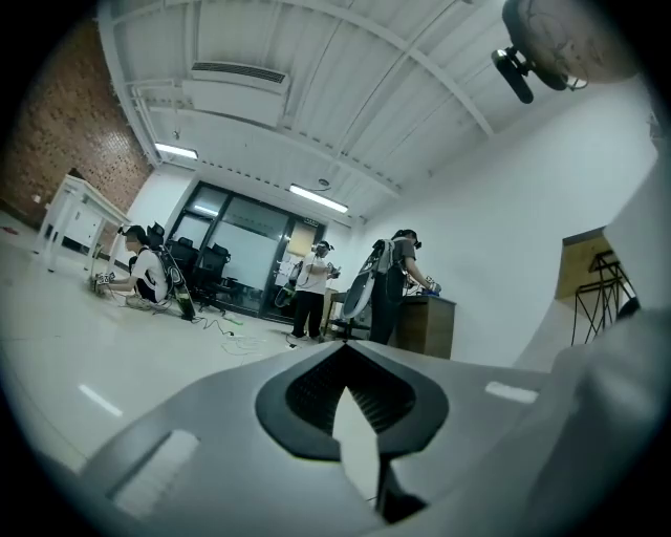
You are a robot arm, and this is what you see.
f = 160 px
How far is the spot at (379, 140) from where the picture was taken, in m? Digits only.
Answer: 2.01
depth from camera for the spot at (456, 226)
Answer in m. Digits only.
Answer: 1.58
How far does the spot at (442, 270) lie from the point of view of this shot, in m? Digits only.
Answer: 1.62
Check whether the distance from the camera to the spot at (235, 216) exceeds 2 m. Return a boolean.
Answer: true
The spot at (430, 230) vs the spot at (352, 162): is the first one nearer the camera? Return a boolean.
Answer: true
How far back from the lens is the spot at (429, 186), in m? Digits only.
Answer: 2.15
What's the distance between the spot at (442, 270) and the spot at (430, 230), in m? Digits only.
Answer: 0.62
